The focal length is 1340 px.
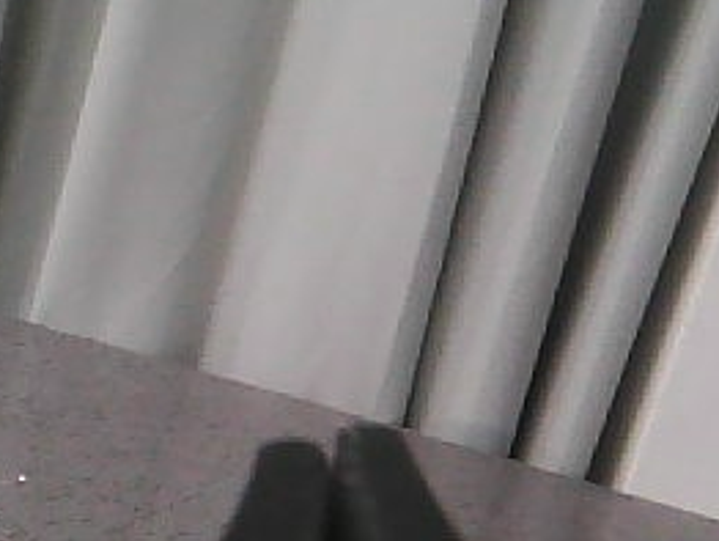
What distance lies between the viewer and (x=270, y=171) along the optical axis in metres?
0.848

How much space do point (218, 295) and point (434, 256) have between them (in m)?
0.147

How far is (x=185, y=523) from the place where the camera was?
0.678 metres

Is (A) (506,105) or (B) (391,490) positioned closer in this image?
(B) (391,490)

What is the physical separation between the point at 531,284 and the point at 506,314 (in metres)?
0.024

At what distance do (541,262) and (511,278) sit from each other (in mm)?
21

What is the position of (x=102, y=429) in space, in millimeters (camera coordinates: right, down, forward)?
(-141, 87, 746)

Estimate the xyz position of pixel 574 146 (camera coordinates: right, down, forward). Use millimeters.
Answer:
(131, -75, 812)

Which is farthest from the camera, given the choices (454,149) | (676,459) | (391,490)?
(676,459)

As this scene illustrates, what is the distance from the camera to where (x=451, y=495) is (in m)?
0.794

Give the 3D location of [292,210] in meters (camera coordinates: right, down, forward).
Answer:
(-0.042, -0.038, 0.845)

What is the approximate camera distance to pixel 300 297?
0.853 m

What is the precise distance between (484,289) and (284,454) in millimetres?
734

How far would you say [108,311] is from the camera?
2.803 ft

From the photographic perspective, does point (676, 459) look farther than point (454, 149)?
Yes

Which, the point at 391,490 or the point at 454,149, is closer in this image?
the point at 391,490

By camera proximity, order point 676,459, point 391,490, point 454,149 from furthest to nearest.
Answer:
point 676,459
point 454,149
point 391,490

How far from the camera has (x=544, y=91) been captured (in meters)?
0.805

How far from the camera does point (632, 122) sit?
0.830 meters

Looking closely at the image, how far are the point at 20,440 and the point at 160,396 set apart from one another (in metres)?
0.115

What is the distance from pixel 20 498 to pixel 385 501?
58.6 centimetres

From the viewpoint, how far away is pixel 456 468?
0.829m

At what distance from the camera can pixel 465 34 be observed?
78.2 centimetres
